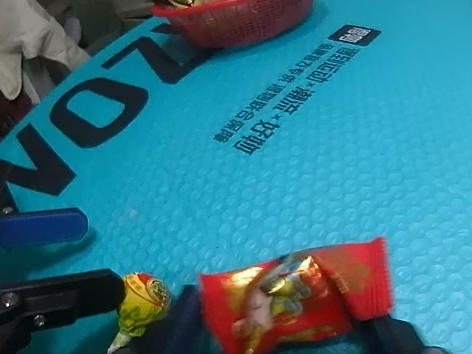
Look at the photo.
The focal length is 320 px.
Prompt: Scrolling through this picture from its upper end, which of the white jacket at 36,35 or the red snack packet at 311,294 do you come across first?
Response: the white jacket

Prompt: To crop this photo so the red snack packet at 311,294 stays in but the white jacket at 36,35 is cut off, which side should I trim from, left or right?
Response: left

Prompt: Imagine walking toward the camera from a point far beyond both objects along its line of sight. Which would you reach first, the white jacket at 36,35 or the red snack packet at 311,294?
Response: the white jacket

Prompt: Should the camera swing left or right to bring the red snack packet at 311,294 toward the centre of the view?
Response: right

